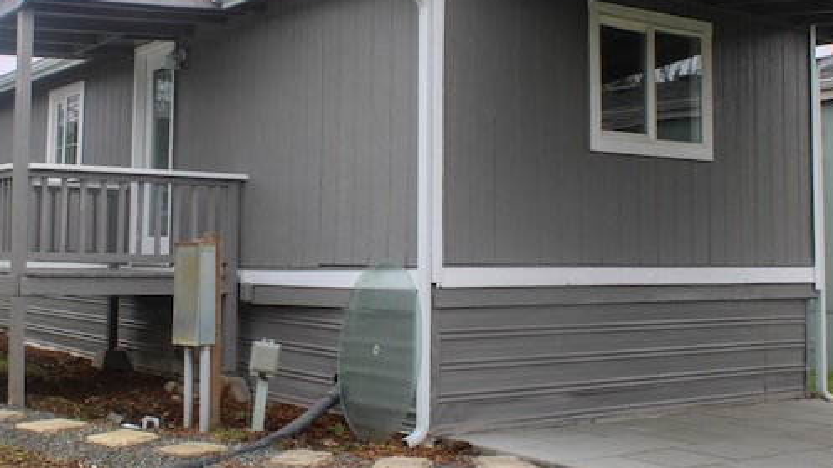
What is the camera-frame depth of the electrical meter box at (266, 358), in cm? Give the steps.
Edges: (265, 338), (265, 377)
Actual size across the line of sight ≈ 24.6 cm
Size in pixels = 377 − 338 = 39 px
Focal length ≈ 1010 px
Depth = focal length × actual size / size in pixels = 1010 × 24.6 / 39 = 637.1 cm
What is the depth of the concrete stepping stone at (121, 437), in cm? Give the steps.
Edges: (87, 442), (155, 433)
Actual size across the line of sight ≈ 38.1 cm
Size in pixels = √((155 − 87)² + (442 − 433)²) = 69 px
Depth = focal length × actual size / size in pixels = 1010 × 38.1 / 69 = 557.7 cm
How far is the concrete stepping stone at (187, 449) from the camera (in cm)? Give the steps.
Edges: (156, 449), (225, 449)
Actual size across the line of sight ≈ 37.3 cm
Size in pixels = 225 − 156 = 69 px
Depth = focal length × actual size / size in pixels = 1010 × 37.3 / 69 = 546.0 cm
